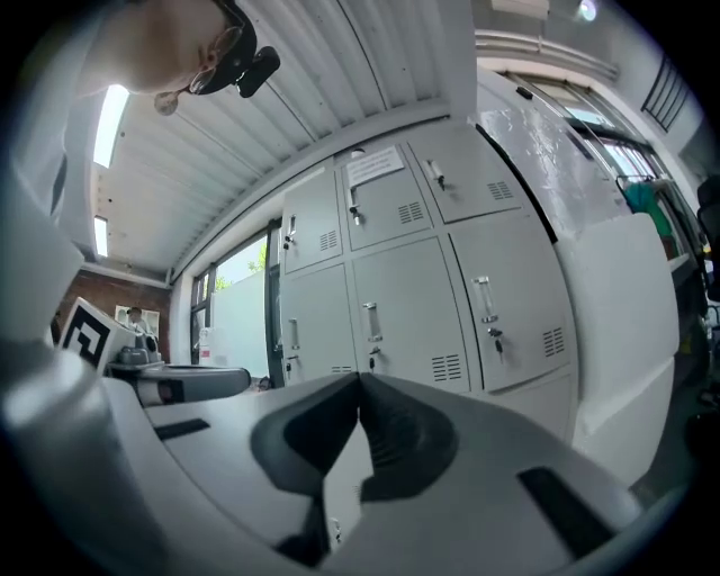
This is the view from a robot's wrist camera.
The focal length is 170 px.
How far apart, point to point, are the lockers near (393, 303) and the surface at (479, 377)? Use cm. about 29.2 cm
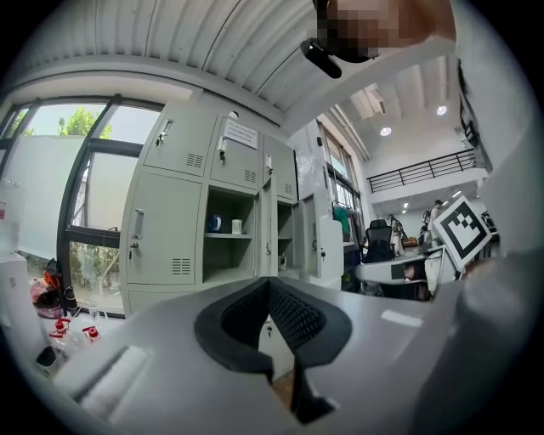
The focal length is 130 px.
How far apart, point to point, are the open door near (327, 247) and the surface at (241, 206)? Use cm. about 70.3 cm
